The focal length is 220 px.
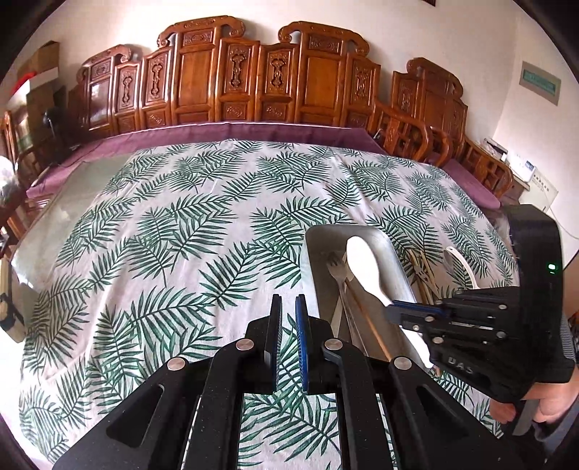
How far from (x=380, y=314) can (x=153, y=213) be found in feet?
1.332

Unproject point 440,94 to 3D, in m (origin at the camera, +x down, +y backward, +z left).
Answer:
(-1.045, -0.986, -1.042)

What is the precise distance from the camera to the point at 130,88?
32.37 inches

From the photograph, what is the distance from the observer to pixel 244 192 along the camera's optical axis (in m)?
0.413

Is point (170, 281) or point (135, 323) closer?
point (135, 323)

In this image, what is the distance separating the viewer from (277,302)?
0.115 metres

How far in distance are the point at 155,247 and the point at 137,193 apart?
18.2 cm

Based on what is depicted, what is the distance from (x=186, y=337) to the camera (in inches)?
8.71

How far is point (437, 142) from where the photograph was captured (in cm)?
76.4

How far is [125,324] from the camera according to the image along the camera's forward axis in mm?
213

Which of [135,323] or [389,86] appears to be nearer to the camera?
[135,323]

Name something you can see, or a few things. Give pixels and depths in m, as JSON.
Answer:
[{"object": "chopstick", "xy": [367, 317], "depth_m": 0.263}, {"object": "spoon", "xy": [362, 264], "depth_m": 0.207}]

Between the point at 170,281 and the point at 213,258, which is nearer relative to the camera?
the point at 170,281

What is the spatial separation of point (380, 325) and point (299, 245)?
16.5 centimetres

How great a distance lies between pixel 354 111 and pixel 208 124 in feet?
2.703

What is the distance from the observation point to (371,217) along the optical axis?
402mm

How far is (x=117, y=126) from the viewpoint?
3.065 ft

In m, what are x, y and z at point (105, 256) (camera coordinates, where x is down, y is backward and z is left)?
(0.016, -0.273, 0.303)
